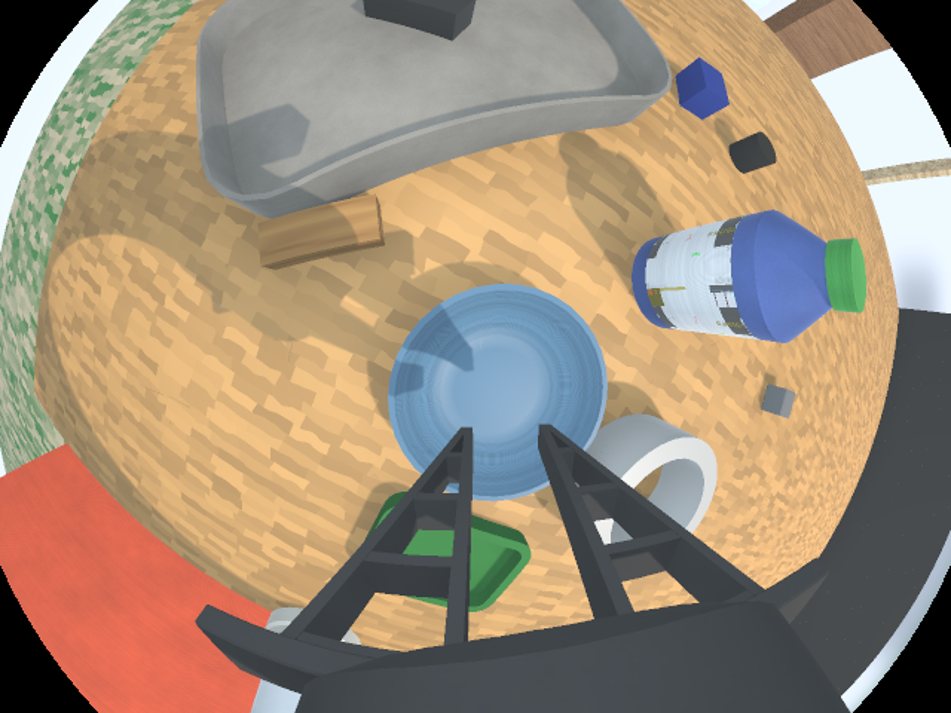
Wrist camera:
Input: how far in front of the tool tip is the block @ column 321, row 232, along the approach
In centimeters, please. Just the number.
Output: 2.6
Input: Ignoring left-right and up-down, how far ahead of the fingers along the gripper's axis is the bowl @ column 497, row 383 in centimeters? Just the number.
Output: 4.8
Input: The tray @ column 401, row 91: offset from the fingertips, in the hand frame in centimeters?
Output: left by 5.8, up by 18.9 and forward by 5.3
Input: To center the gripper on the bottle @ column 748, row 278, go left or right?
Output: right
